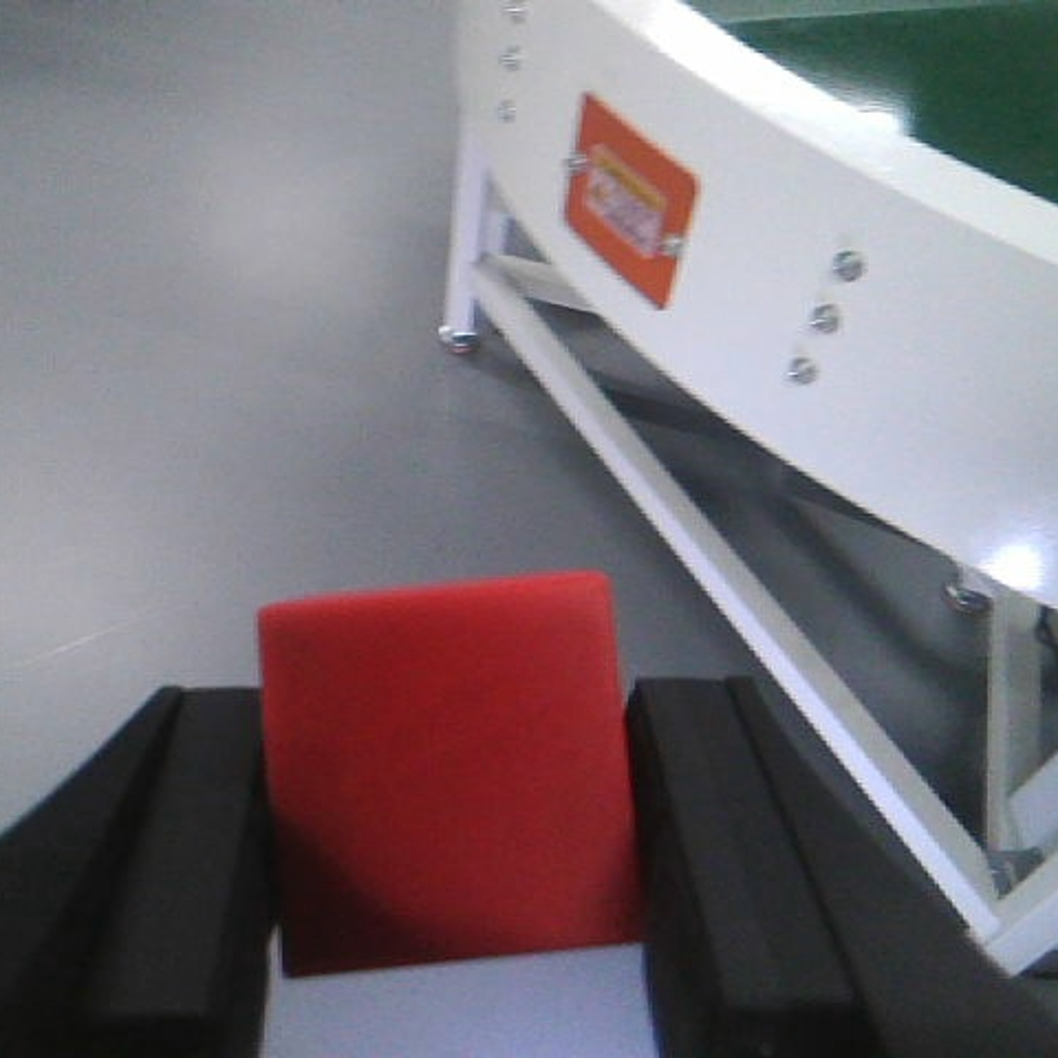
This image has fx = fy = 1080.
breadth of the red block ... 0.037 meters.
viewer distance to the red block ... 0.111 meters.
